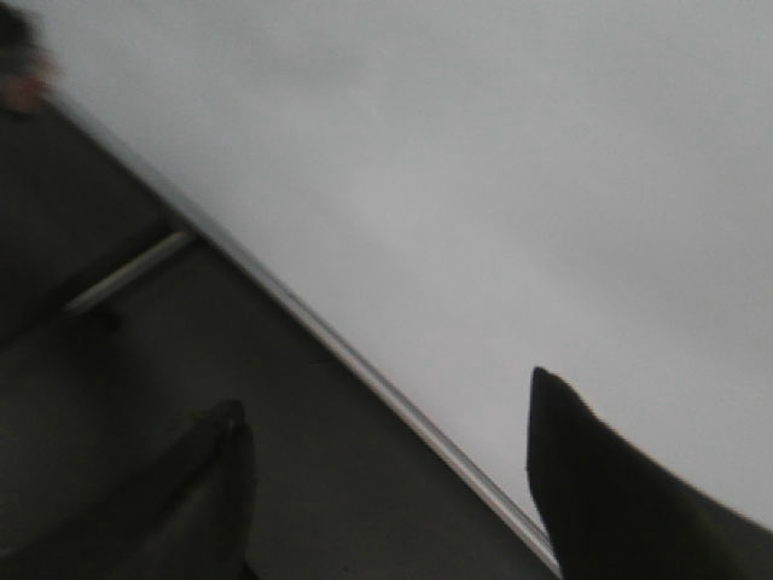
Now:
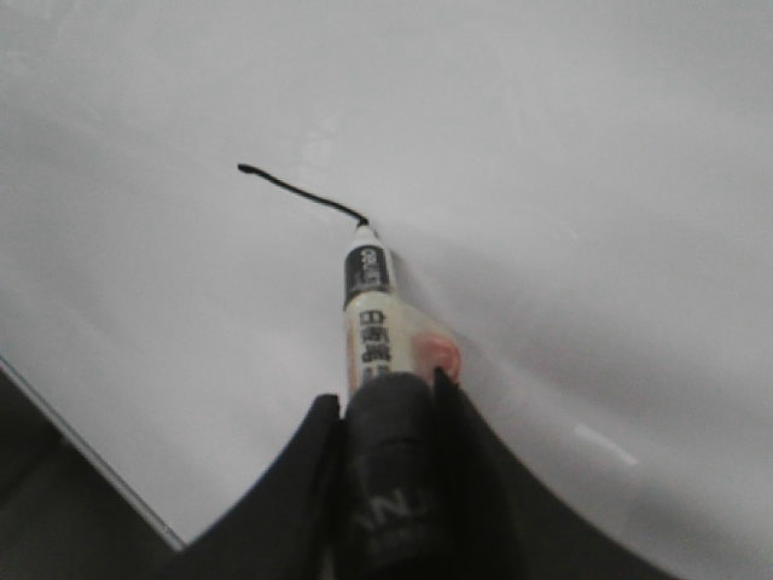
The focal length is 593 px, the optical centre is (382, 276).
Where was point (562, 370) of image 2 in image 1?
[740, 86]
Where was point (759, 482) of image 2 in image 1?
out of view
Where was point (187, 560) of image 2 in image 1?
on the gripper
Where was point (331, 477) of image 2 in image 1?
on the gripper
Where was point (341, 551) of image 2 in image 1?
on the gripper
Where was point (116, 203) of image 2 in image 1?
out of view
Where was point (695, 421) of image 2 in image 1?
out of view
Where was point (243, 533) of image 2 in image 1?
on the gripper
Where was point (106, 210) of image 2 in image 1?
out of view
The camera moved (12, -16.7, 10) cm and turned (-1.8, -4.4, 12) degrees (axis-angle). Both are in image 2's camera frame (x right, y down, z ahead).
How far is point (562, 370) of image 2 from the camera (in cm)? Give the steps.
Match in image 1: (740, 86)
Lens distortion: small
Without the rotation = (740, 86) rotated by (1.8, 4.4, -12) degrees = (757, -25)
Shift in y = -25 - 370 = -395 px
Pixels from centre = -25 - 276 = -301 px
Depth = (focal length * move down - pixels from centre * move ahead) / shift = (593 * (-16.7) - (-301) * 10) / (-395) = (-9903.1 - (-3010)) / (-395) = -6893.1 / (-395) = 17.5 cm
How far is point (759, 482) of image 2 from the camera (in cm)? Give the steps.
Match in image 1: out of view, so can't triangulate
Depth ~ 15.6 cm
